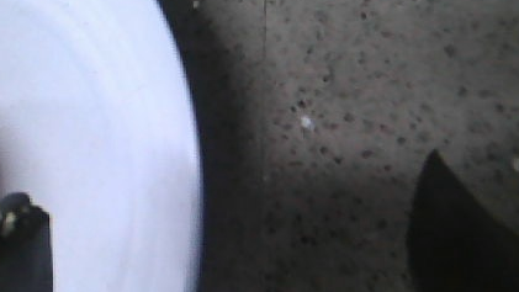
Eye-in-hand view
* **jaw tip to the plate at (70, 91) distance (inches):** 4
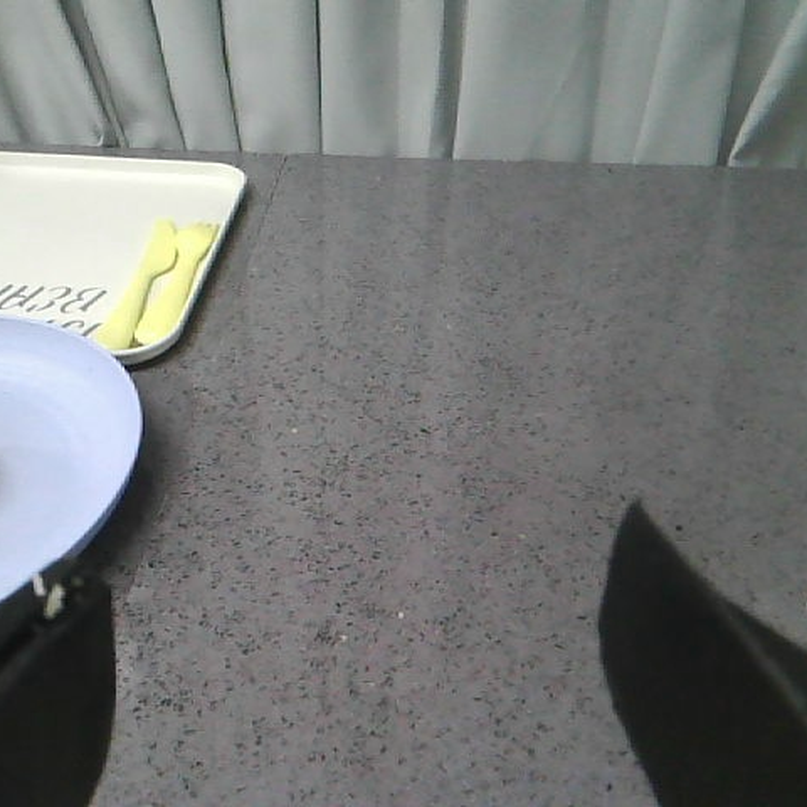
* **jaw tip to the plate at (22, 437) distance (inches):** 13
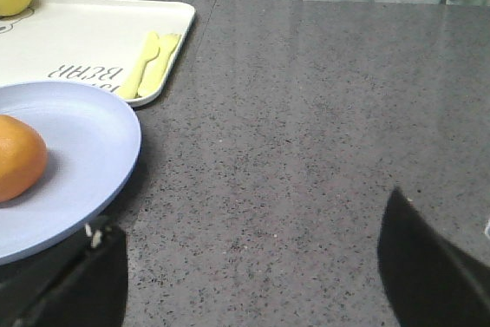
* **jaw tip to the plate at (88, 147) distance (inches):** 13
